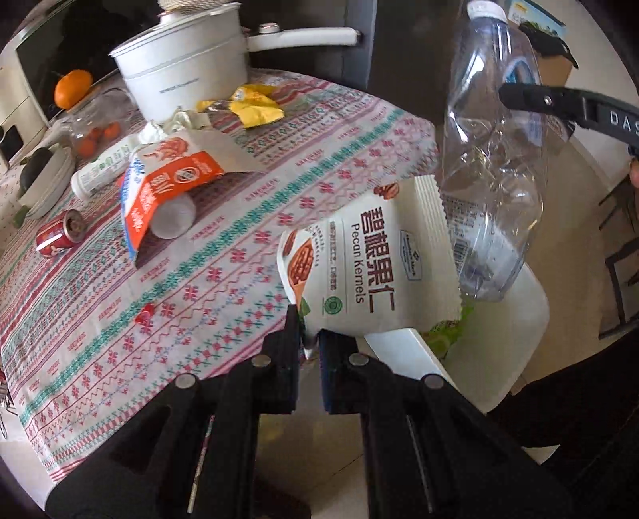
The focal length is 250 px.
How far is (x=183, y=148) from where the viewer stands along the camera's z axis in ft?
0.75

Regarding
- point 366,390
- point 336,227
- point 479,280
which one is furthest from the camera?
point 479,280

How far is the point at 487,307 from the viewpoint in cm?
35.1

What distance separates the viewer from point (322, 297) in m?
0.10

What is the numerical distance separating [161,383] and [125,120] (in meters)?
0.48

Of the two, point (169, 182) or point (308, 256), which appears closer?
point (308, 256)

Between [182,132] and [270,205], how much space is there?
0.16 m

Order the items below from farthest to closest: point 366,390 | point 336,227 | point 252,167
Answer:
point 252,167
point 336,227
point 366,390

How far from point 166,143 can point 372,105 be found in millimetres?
295

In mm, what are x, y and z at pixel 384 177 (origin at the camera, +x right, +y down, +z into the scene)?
(83, -82, 253)

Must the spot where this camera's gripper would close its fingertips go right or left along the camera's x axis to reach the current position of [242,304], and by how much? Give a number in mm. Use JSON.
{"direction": "left", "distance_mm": 55}

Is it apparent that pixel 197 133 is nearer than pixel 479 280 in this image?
No

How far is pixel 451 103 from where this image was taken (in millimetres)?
120

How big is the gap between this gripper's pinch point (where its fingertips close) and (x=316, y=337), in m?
0.03

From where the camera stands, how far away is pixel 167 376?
0.16 metres

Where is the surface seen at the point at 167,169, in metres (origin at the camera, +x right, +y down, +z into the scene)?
(-0.141, -0.083, 0.207)

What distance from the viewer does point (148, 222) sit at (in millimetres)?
185

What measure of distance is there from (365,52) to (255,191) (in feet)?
1.23

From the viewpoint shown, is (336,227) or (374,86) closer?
(336,227)

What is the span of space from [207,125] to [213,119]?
0.05 metres

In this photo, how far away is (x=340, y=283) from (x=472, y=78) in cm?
14.8

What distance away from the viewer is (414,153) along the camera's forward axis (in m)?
0.26

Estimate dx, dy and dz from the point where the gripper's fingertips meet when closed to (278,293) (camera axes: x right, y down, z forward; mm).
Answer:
(-25, 0, 69)

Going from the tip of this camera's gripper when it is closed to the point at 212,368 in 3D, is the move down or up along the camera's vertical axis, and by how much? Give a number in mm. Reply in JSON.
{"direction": "down", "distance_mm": 58}

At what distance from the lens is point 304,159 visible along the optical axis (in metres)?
0.27

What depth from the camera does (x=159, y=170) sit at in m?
0.21

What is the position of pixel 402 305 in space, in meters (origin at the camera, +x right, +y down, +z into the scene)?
(0.034, 0.019, 0.083)
